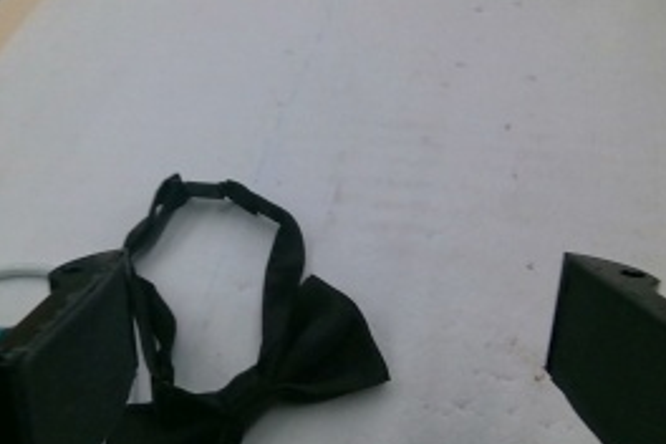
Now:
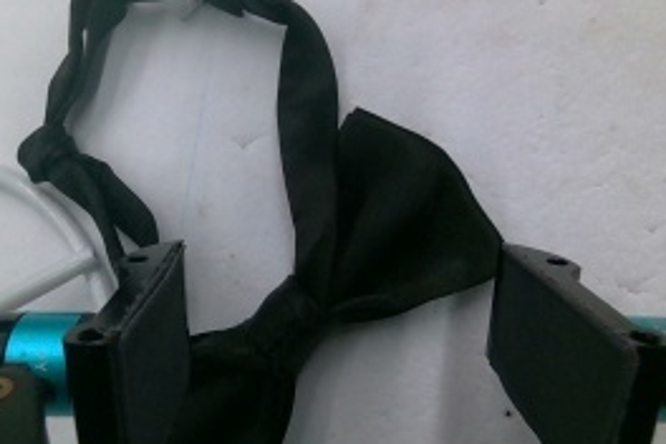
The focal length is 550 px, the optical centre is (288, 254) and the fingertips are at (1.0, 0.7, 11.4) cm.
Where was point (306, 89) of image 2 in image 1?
[285, 260]
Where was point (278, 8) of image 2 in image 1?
[278, 214]
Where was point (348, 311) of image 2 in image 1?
[285, 389]
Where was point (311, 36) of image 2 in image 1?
[293, 232]
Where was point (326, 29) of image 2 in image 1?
[304, 230]
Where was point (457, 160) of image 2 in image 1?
[366, 314]
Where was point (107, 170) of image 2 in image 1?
[152, 288]
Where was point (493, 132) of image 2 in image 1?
[392, 303]
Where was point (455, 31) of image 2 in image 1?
[378, 244]
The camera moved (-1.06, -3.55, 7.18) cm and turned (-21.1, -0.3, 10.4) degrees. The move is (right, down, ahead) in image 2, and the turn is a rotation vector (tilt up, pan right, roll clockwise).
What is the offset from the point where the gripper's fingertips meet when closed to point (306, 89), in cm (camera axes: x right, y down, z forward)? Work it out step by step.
Match in image 1: (285, 260)
Lens distortion: small
With the camera's turn undone = (285, 260) rotated by (21.1, 0.3, -10.4) degrees = (270, 50)
Disparity in y = 50 - 89 = -39 px
Pixels from centre = 50 - 254 = -204 px
Depth = (focal length * move down - pixels from centre * move ahead) / disparity = (550 * (-3.55) - (-204) * 7.18) / (-39) = (-1952.5 - (-1464.72)) / (-39) = -487.78 / (-39) = 12.5 cm
Right of the camera = (x - centre x) * depth / focal length = (306 - 288) * 12.5 / 550 = 0.4 cm
Down from the camera = (y - centre y) * depth / focal length = (89 - 254) * 12.5 / 550 = -3.8 cm
From the fingertips = (right, down, depth) - fingertips = (0.4, -3.8, 12.5) - (1.0, 0.7, 11.4) = (-0.6, -4.5, 1.1) cm
Between the fingers? no
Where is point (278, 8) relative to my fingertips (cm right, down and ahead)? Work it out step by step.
Match in image 1: (278, 214)
Lens distortion: small, but the shift is too small to rely on once the turn is undone
Depth ~ 12.8 cm
Right of the camera = (x - centre x) * depth / focal length = (278 - 288) * 12.8 / 550 = -0.2 cm
Down from the camera = (y - centre y) * depth / focal length = (8 - 254) * 12.8 / 550 = -5.7 cm
From the fingertips = (right, down, depth) - fingertips = (-0.2, -5.7, 12.8) - (1.0, 0.7, 11.4) = (-1.2, -6.4, 1.4) cm
Between the fingers? no
